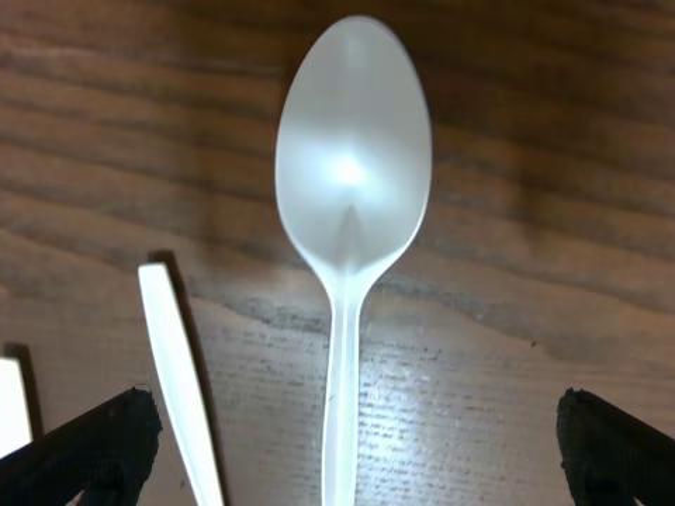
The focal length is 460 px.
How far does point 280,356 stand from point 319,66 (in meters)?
0.082

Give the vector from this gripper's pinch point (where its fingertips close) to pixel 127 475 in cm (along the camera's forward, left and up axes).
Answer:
(-0.9, 4.2, -0.8)

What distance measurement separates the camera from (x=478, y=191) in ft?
0.393

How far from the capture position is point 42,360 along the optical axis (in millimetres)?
144

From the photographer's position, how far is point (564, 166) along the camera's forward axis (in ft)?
0.382

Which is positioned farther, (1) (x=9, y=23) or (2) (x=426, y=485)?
(2) (x=426, y=485)

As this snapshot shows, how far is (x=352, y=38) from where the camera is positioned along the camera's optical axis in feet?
0.349

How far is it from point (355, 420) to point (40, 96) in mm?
126

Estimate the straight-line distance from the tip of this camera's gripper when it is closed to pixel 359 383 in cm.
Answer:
4.5

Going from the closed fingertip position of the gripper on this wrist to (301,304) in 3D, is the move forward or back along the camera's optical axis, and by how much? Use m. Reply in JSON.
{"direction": "forward", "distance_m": 0.038}

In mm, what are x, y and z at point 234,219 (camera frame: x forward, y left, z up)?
(126, 28, 9)

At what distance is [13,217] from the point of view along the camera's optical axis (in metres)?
0.129

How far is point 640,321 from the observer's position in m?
0.129

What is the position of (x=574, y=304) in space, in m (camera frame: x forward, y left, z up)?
(0.128, -0.068, -0.015)

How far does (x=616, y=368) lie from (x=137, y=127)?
0.501 feet

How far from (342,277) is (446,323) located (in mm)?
34

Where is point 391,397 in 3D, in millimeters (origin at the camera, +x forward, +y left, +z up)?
(141, -17, -45)

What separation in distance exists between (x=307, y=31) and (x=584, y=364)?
122 mm

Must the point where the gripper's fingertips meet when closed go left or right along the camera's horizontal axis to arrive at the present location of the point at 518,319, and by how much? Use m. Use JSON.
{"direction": "right", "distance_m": 0.050}

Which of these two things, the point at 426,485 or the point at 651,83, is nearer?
the point at 651,83

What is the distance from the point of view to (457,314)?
131 mm

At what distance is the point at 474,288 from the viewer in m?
0.128

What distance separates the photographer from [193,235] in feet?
0.420

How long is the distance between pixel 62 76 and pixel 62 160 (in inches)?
0.84
